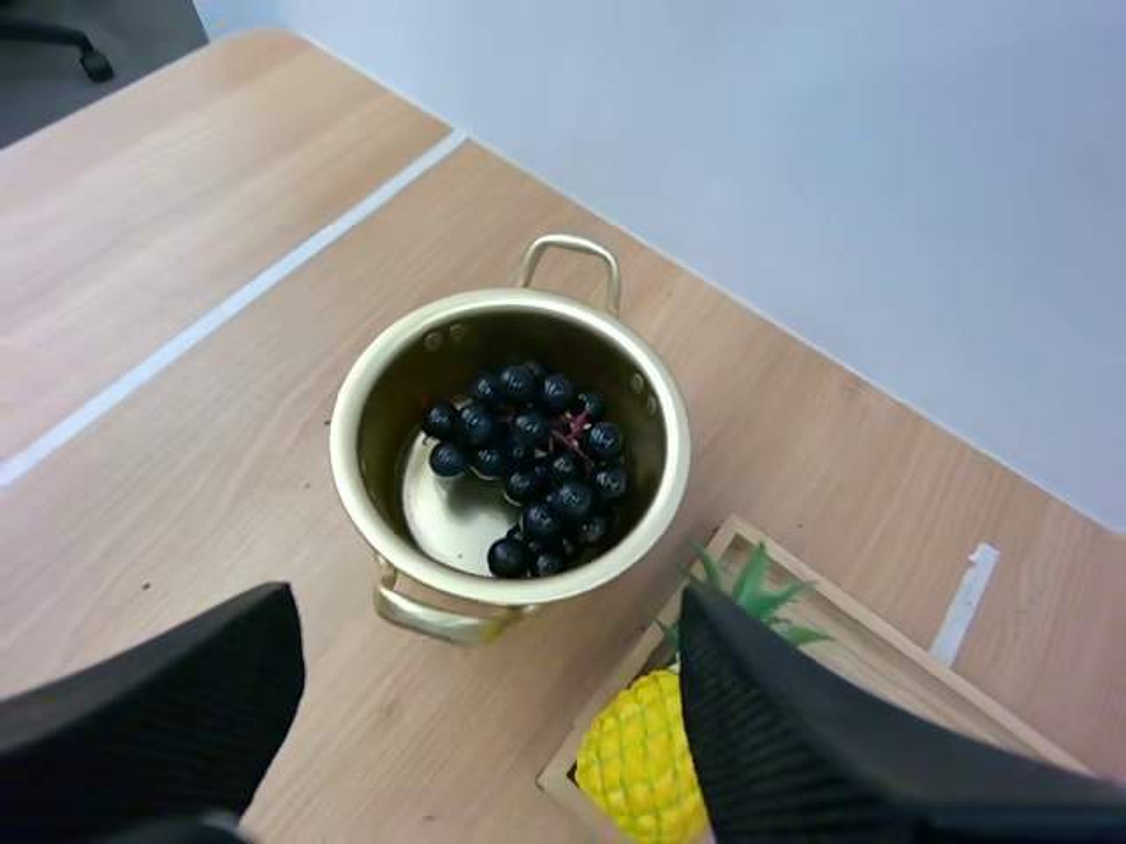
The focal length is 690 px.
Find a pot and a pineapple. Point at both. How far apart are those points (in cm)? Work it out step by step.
Pot: pixel (428, 526), depth: about 35.8 cm
Pineapple: pixel (636, 769), depth: about 25.9 cm
Offset across the image: about 12.6 cm
Depth offset = 35.8 - 25.9 = 9.9 cm
Distance = sqrt(offset across the image^2 + depth offset^2) = sqrt(12.6^2 + 9.9^2) = 16.0 cm
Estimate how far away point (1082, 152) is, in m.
0.28
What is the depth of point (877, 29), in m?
0.30
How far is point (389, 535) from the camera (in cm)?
28.7
